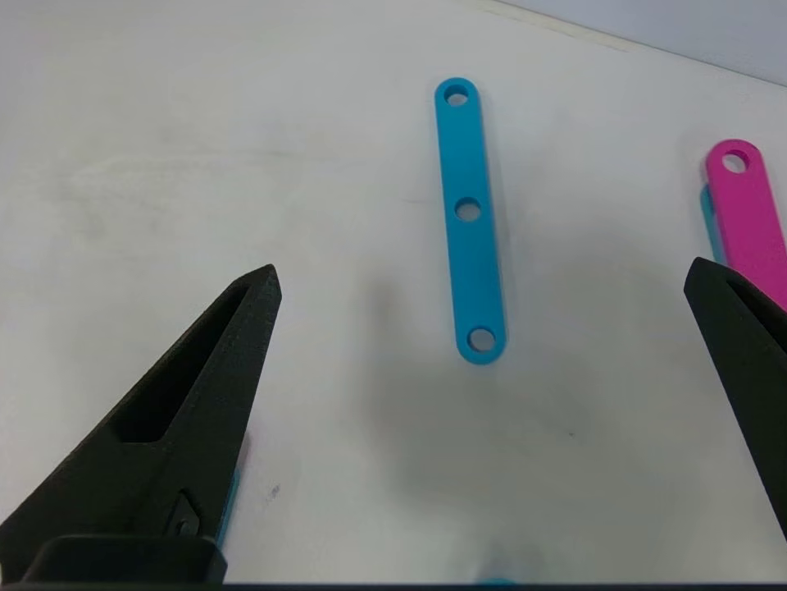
If the blue strip at pixel column 461, row 136 were pushed sideways until it fit snugly against the pink strip at pixel column 742, row 194, which way would it travel in the photo, right or left? right
If I push the pink strip at pixel column 742, row 194 from its right side, will it move toward the centre or away from the centre of the photo? toward the centre
